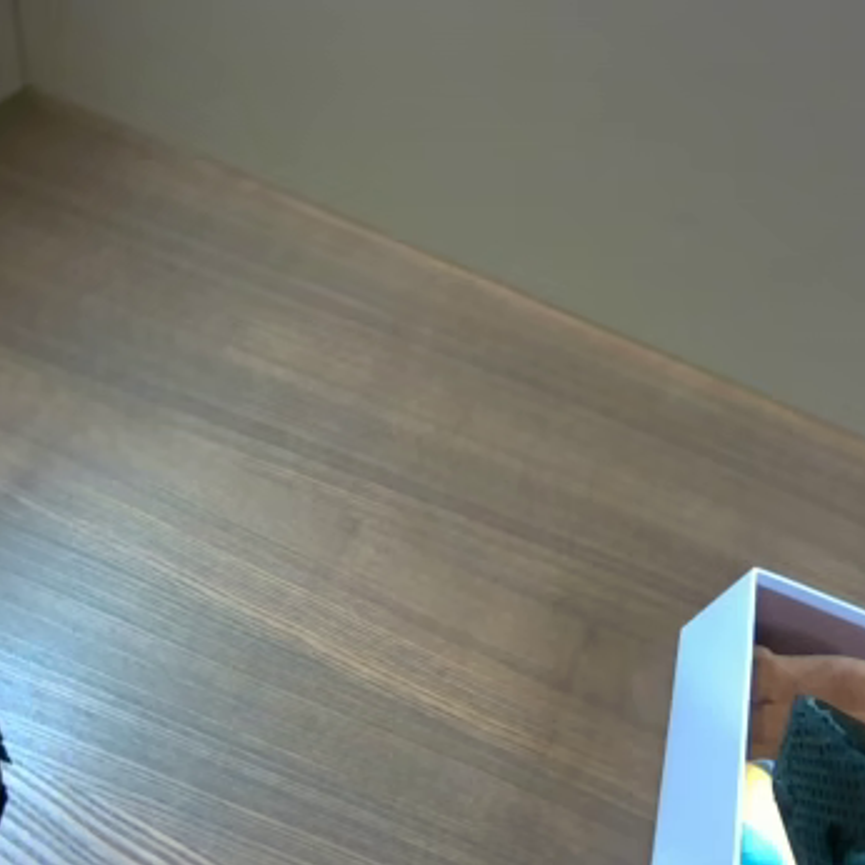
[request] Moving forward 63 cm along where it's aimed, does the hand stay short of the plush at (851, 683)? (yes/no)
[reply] no
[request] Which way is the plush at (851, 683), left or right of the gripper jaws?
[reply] Looks like right.
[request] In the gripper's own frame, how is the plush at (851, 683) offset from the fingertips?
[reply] Move the gripper 25.3 cm right, 23.9 cm down and 27.3 cm forward.
